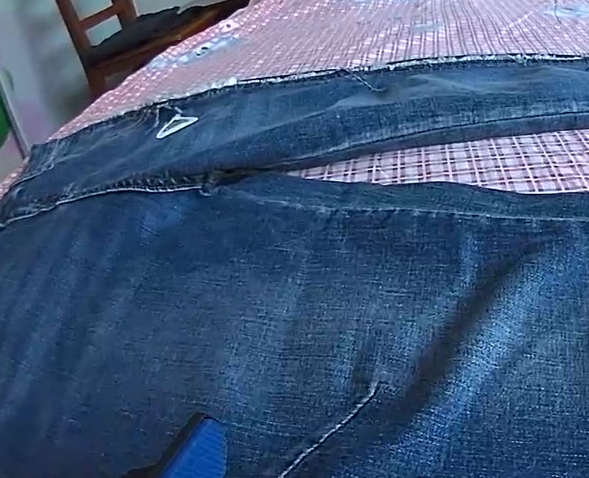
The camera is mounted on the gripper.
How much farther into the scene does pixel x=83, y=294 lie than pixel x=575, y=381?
~11.7 cm.
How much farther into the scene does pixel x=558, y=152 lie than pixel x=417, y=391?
~11.3 cm.
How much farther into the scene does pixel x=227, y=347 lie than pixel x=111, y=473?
~3.8 cm.
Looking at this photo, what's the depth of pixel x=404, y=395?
~16.5 cm.
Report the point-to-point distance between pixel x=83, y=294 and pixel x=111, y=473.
~11.9 cm.
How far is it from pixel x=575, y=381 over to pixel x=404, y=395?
~6.2 cm.
